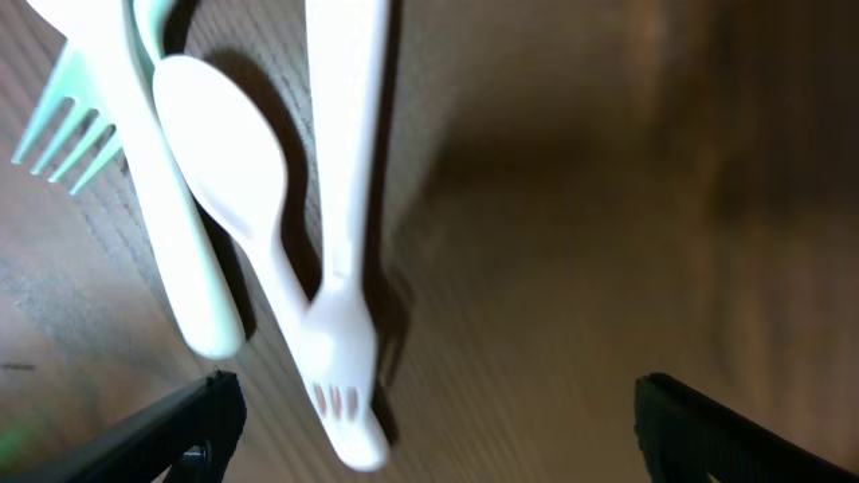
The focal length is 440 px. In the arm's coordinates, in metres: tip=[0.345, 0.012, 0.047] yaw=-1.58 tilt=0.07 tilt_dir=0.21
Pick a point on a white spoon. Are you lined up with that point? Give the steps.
White spoon: at (228, 153)
Spot straight below the gripper: (433, 277)
Offset right in the picture ≈ -0.059 m
Offset up in the picture ≈ 0.043 m
Picture right, in the arm's axes = (cos(yaw), sin(yaw)) = (cos(-1.58), sin(-1.58)) = (-0.009, -1.000)
Picture up, in the arm's axes = (-sin(yaw), cos(yaw)) = (1.000, -0.009)
Move = offset right × picture right + offset up × picture up = -0.059 × (-0.009, -1.000) + 0.043 × (1.000, -0.009) = (0.044, 0.059) m
New position = tip + move = (0.345, 0.012) + (0.044, 0.059) = (0.389, 0.071) m
Distance to move = √(0.044² + 0.059²) = 0.074 m
Lined up (within 0.02 m)? 0.074 ≥ 0.02, so no
